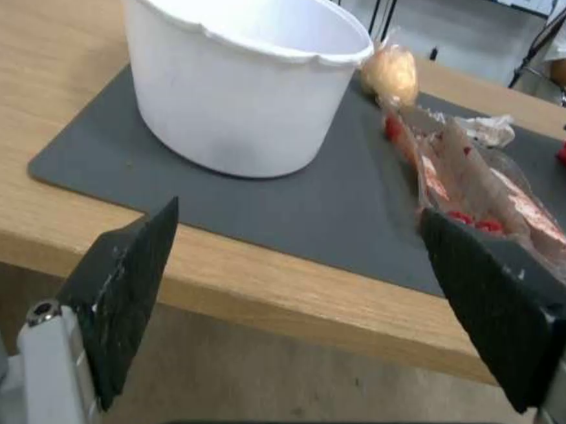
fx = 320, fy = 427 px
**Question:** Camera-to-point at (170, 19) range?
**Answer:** 20.4 cm.

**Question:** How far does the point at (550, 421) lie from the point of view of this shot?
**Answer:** 7.5 cm.

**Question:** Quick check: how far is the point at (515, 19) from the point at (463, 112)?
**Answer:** 282.5 cm.

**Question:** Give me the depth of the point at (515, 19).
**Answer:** 263.5 cm.

